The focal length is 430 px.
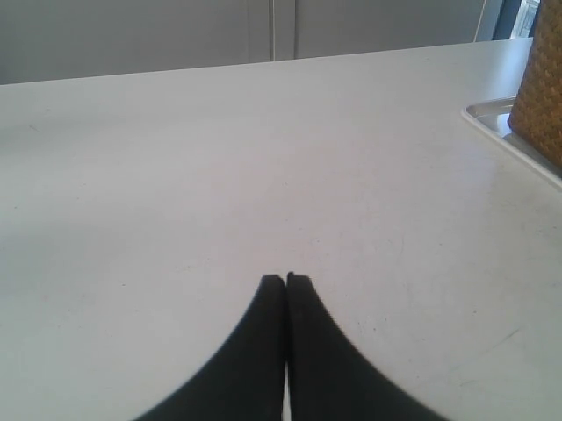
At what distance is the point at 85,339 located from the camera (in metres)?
0.286

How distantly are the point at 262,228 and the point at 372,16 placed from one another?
38.60 inches

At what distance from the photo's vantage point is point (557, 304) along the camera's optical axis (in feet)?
1.009

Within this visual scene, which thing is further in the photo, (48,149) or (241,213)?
(48,149)

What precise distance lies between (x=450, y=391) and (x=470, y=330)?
2.02 inches

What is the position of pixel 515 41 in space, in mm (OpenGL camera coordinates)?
(460, 291, -849)

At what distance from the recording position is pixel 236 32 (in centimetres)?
110.5

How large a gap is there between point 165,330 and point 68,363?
6.0 cm

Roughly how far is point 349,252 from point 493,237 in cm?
12.5

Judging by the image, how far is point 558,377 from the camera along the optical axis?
0.856ft

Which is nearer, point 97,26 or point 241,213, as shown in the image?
point 241,213

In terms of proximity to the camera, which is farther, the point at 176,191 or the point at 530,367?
the point at 176,191

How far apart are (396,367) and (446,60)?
0.635 meters

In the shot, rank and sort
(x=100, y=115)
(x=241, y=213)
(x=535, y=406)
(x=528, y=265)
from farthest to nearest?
1. (x=100, y=115)
2. (x=241, y=213)
3. (x=528, y=265)
4. (x=535, y=406)

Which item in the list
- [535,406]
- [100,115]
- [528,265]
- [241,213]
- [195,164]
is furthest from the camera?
[100,115]

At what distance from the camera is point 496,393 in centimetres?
25.3

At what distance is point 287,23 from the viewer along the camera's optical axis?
3.681 ft

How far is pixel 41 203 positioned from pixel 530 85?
20.10 inches

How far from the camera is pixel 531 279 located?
32.9 centimetres

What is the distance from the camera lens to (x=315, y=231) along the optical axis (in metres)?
0.376

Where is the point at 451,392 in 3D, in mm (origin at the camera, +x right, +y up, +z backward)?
(100, -117, -253)

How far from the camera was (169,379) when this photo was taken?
10.29 inches

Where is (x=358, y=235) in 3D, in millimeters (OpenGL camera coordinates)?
(68, -38, -371)
